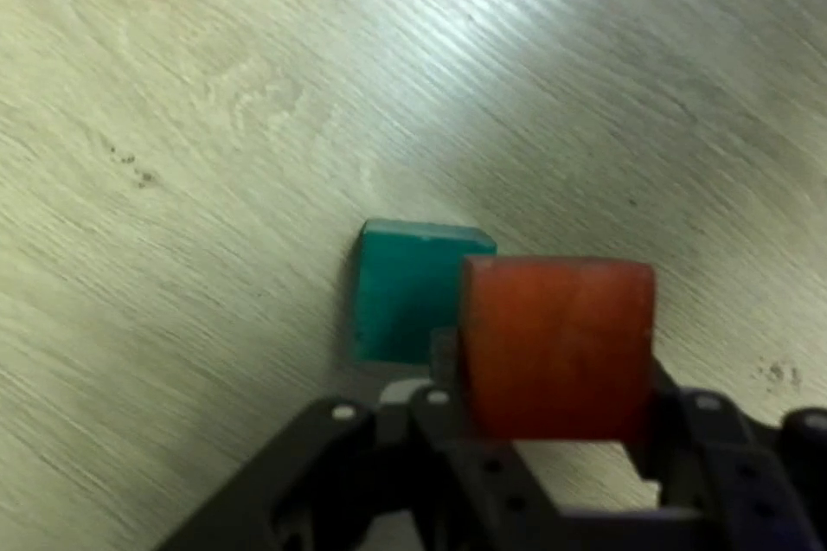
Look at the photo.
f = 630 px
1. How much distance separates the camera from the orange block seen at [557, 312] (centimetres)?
13.5 centimetres
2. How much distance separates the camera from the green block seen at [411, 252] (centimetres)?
22.3 centimetres
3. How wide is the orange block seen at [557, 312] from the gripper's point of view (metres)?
0.040 metres
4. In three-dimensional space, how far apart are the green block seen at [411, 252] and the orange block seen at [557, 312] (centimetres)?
9.5 centimetres
